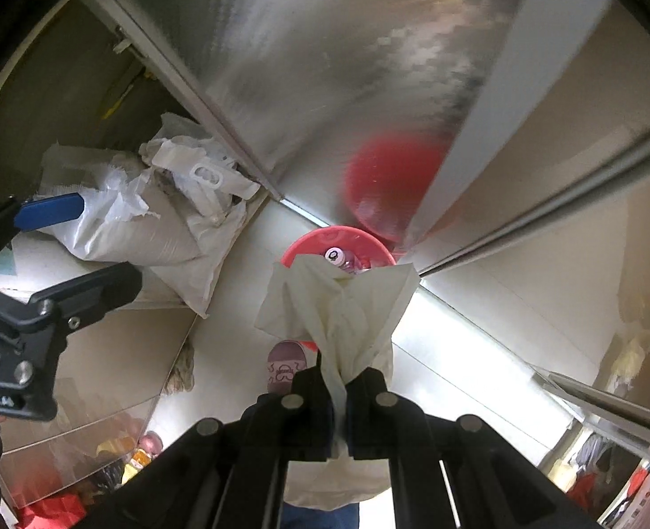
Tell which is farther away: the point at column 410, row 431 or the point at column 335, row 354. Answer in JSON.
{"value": "point at column 335, row 354"}

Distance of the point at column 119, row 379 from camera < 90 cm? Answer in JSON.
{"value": true}

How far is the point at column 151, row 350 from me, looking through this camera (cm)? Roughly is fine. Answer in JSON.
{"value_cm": 54}

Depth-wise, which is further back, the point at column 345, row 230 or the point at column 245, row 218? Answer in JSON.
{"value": "point at column 245, row 218"}

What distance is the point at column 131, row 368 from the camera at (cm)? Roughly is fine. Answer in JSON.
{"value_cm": 49}

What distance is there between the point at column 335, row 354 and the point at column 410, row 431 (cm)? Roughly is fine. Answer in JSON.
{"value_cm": 4}

